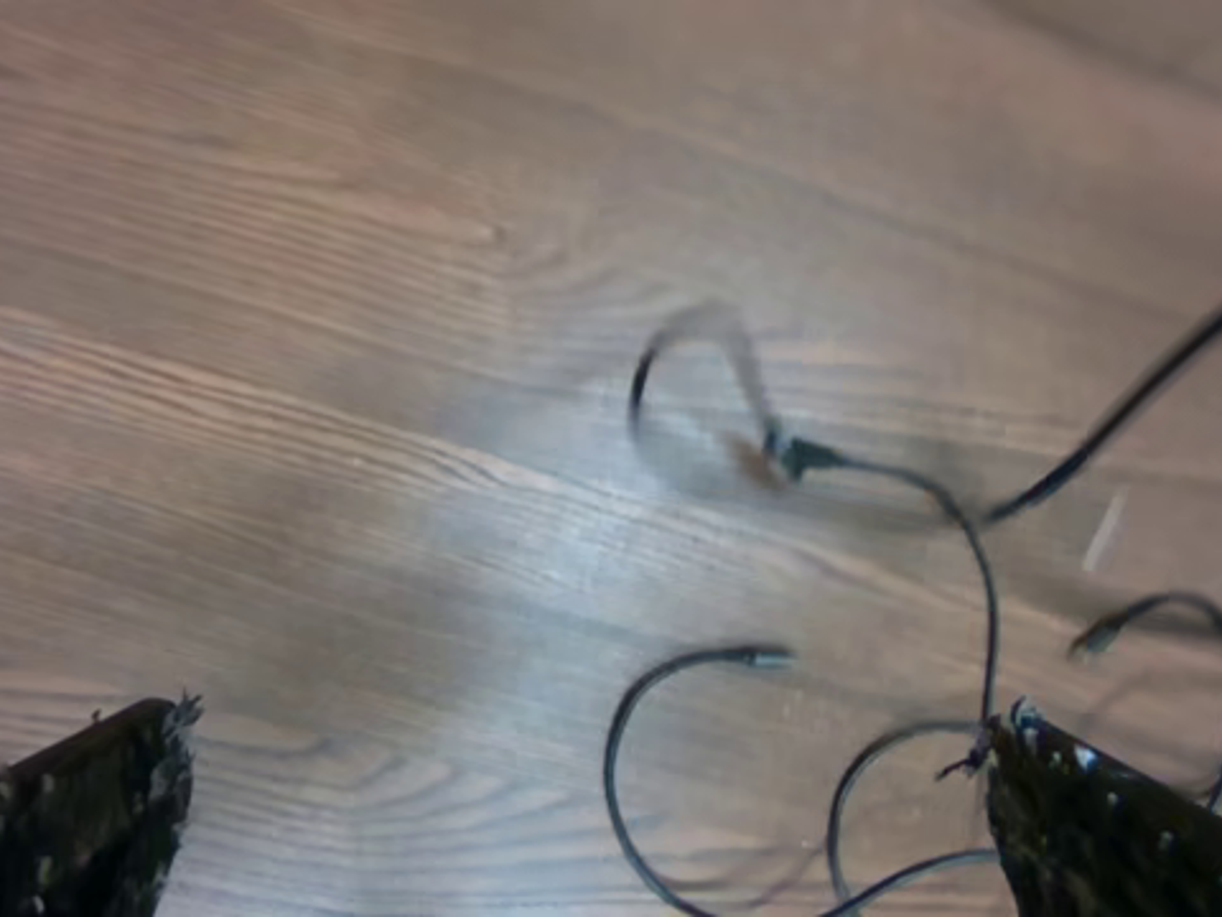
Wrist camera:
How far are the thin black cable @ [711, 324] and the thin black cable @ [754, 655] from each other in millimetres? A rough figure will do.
189 mm.
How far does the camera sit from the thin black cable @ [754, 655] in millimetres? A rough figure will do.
461 mm.
